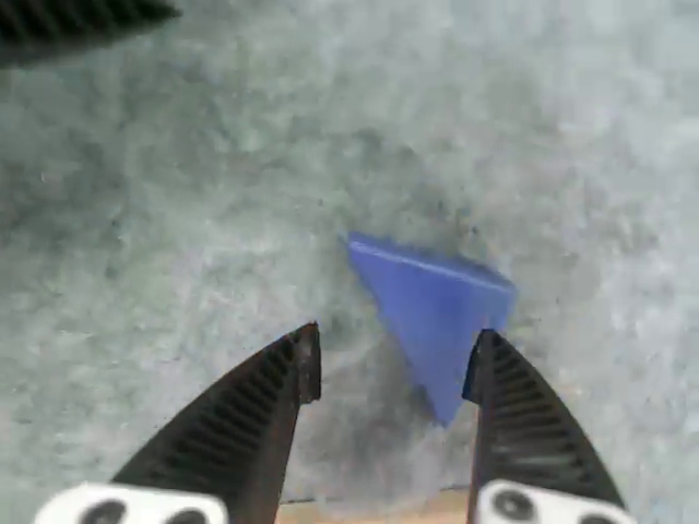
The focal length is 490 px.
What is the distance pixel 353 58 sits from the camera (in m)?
0.11

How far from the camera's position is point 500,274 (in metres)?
0.14

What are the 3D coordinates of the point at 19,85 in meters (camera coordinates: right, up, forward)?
(-0.073, 0.038, 0.105)

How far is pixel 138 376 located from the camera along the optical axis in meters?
0.14

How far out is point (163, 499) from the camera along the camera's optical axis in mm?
72

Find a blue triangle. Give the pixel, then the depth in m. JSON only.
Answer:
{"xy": [431, 311], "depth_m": 0.130}

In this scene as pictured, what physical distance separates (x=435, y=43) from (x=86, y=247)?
0.10 meters

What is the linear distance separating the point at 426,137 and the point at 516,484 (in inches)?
3.08

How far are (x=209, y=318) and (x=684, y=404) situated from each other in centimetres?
15.5

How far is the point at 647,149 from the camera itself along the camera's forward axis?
0.13 m

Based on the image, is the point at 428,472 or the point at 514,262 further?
the point at 428,472

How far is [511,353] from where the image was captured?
0.11 meters

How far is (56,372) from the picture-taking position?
13.1cm

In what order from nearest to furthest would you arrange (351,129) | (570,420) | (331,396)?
1. (570,420)
2. (351,129)
3. (331,396)

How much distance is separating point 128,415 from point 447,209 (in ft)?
0.34

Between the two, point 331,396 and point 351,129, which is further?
point 331,396

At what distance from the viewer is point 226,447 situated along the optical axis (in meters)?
0.09

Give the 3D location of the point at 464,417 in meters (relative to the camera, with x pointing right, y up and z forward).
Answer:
(0.032, -0.048, 0.153)
